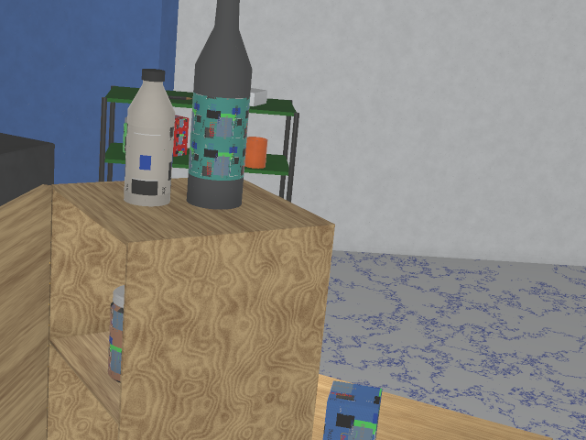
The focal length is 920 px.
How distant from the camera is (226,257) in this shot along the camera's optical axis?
44.64 inches

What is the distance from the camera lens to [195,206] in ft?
4.050

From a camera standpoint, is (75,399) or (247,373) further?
(75,399)

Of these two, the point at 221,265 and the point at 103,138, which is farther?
the point at 103,138

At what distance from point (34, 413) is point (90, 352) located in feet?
0.404

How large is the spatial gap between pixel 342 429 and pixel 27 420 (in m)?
0.451

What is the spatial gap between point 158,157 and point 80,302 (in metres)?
0.282

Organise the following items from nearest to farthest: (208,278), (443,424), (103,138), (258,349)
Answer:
(208,278) < (258,349) < (443,424) < (103,138)

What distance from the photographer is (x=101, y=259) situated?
1.342m

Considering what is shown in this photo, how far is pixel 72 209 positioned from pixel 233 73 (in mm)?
313

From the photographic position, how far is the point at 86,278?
133.8 centimetres

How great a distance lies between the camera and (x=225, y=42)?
3.888ft

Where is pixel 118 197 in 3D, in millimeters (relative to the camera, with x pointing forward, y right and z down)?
(1243, -236, -30)

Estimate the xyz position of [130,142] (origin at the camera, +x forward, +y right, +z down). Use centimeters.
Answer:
(119.9, -21.2, -10.1)

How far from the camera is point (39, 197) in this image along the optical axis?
1.237 metres

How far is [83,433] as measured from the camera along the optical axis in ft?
4.619

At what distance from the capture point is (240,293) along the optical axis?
1.160 m
